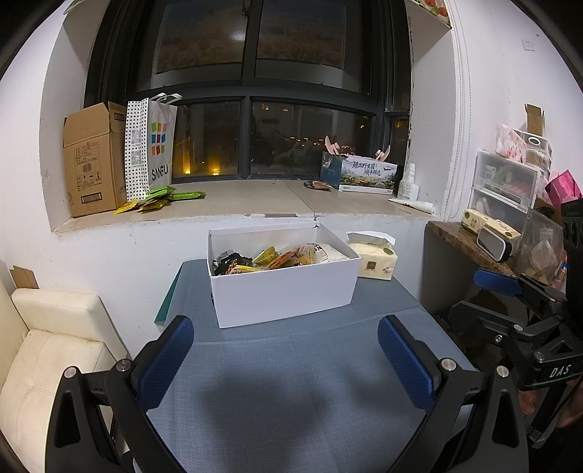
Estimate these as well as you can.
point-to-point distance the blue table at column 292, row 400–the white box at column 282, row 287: 0.195 metres.
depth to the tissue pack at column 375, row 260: 0.548 metres.
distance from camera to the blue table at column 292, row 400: 0.277 metres.
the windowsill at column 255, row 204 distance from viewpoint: 0.685 metres.
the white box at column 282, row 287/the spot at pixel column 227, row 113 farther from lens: The spot at pixel column 227, row 113.
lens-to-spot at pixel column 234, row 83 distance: 0.817 metres.
